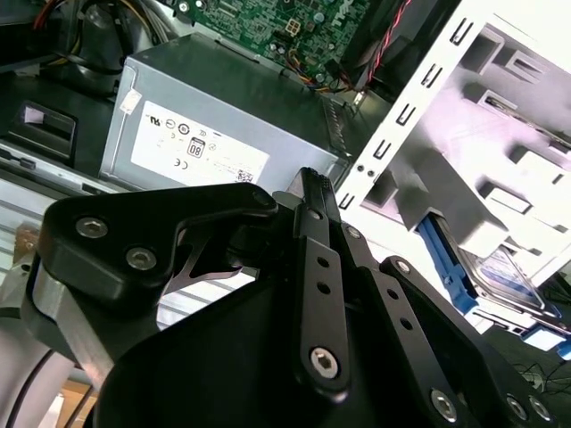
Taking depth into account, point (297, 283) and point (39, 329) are 6.2 cm apart.
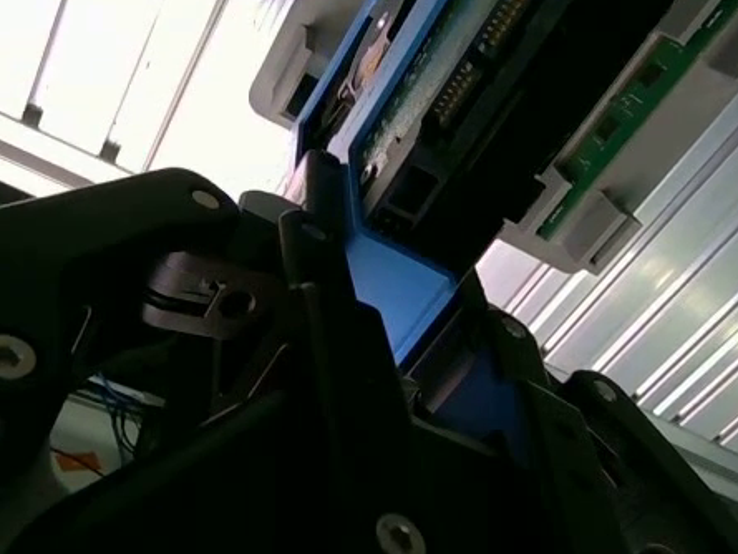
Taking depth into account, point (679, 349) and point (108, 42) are 37.2 cm apart.
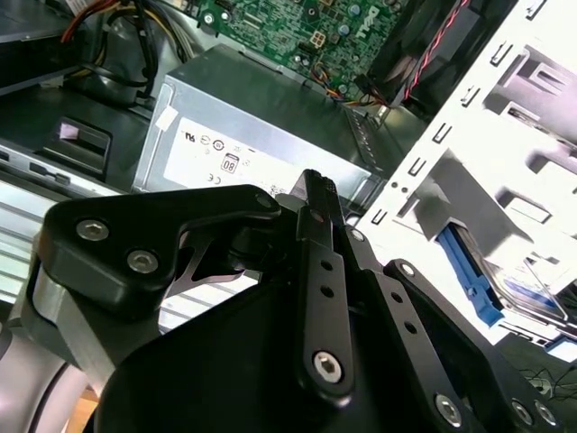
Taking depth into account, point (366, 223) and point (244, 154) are 8.5 cm apart.
